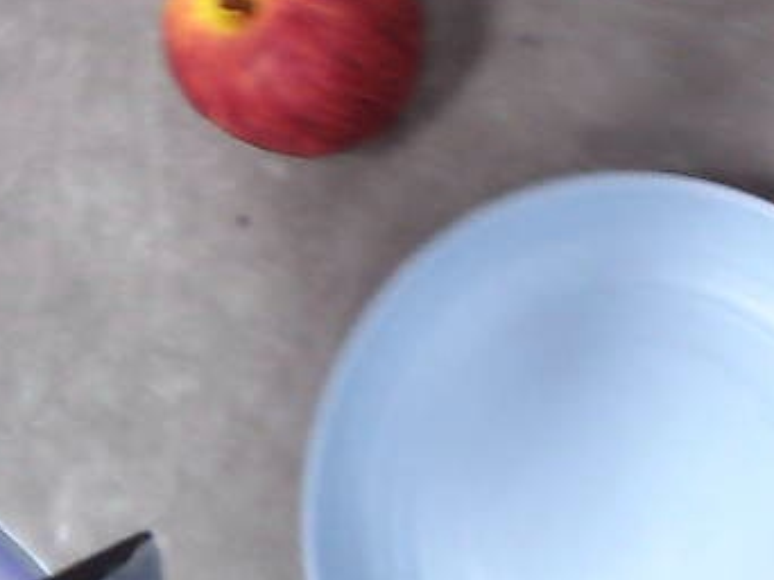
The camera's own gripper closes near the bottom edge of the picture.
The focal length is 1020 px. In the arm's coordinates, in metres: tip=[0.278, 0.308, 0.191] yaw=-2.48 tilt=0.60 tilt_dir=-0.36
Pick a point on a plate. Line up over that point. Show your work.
Plate: pixel (664, 533)
Going straight down, the gripper lands at: (725, 531)
Offset right in the picture ≈ -0.018 m
Offset up in the picture ≈ -0.001 m
Picture right, in the arm's axes = (cos(yaw), sin(yaw)) = (cos(-2.48), sin(-2.48)) = (-0.789, -0.614)
Picture up, in the arm's axes = (-sin(yaw), cos(yaw)) = (0.614, -0.789)
Move = offset right × picture right + offset up × picture up = -0.018 × (-0.789, -0.614) + (-0.001) × (0.614, -0.789) = (0.014, 0.012) m
Goal = tip + move = (0.278, 0.308) + (0.014, 0.012) = (0.292, 0.320) m
Distance to move = √(0.014² + 0.012²) = 0.018 m
Lined up already (within 0.02 m)? 0.018 < 0.02, so yes
